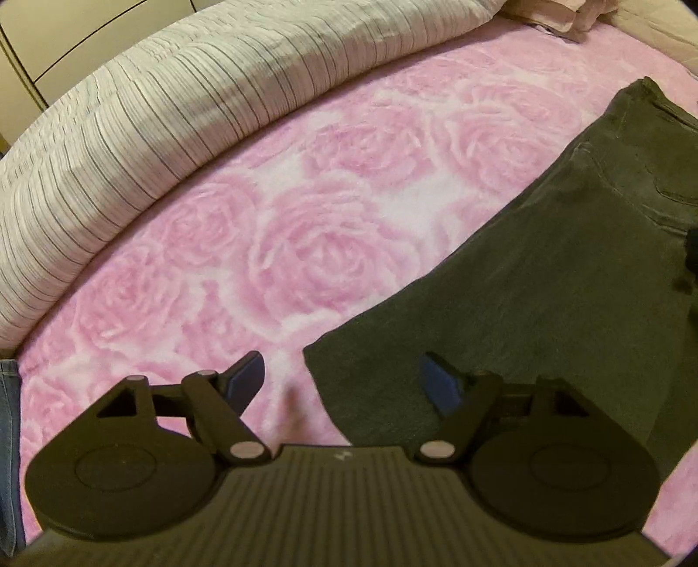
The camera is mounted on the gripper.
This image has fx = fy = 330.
Point to a rolled white striped duvet. -> 175,109
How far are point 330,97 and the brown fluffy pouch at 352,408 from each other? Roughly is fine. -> no brown fluffy pouch in view
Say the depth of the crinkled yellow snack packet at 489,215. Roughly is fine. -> no crinkled yellow snack packet in view
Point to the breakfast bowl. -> no breakfast bowl in view
Could you estimate how far point 339,99 is from the camera? Roughly is fine. -> around 30 centimetres
